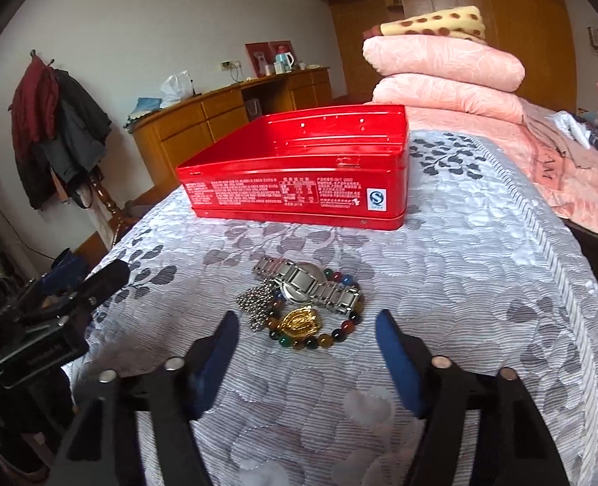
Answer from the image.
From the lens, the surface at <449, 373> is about 6.0 cm away.
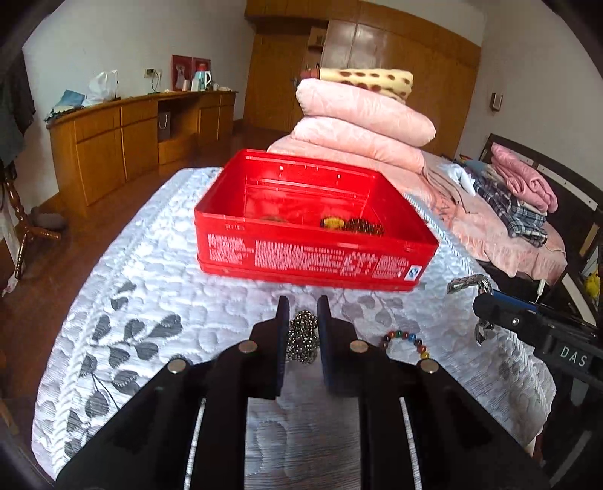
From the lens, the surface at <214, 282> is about 21.1 cm away.
